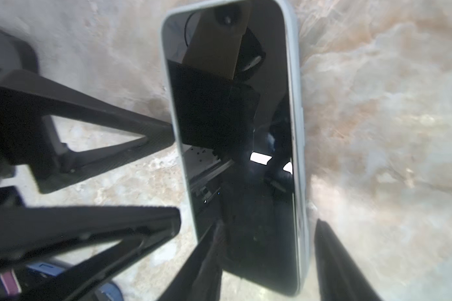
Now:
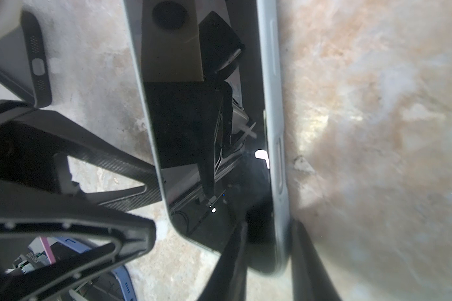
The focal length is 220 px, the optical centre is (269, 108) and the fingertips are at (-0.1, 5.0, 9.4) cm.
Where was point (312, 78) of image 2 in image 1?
[321, 149]
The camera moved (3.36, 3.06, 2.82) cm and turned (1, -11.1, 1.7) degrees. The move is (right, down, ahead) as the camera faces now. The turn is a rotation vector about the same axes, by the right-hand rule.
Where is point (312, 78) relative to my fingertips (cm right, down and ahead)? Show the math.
Same point in image 1: (321, 149)
Lens distortion: small, but non-square pixels can throw off triangulation
Estimated depth ≈ 7.8 cm
Right of the camera = (x - centre x) * depth / focal length = (312 - 269) * 7.8 / 220 = 1.5 cm
Down from the camera = (y - centre y) * depth / focal length = (78 - 108) * 7.8 / 220 = -1.1 cm
From the fingertips = (right, down, depth) - fingertips = (1.5, -1.1, 7.8) - (-0.1, 5.0, 9.4) = (1.6, -6.1, -1.6) cm
Between the fingers? no
